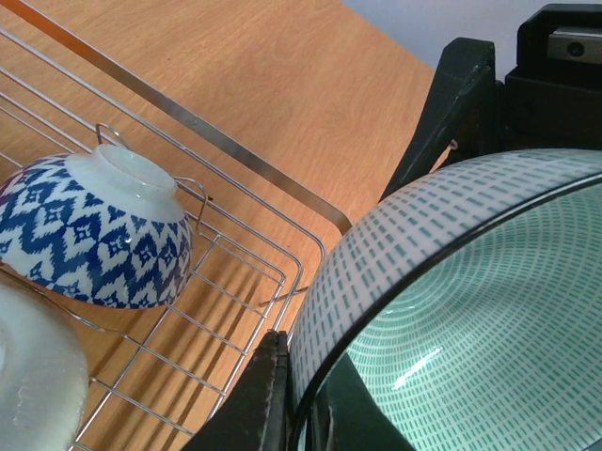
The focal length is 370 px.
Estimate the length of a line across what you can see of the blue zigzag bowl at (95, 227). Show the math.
Real size ~ 8.3 cm
Edge pixels: (95, 148), (95, 303)
Apparent size = 303 - 148 = 155 px
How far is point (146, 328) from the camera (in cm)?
26.5
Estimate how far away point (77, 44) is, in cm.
22.3
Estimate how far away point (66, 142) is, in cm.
30.4
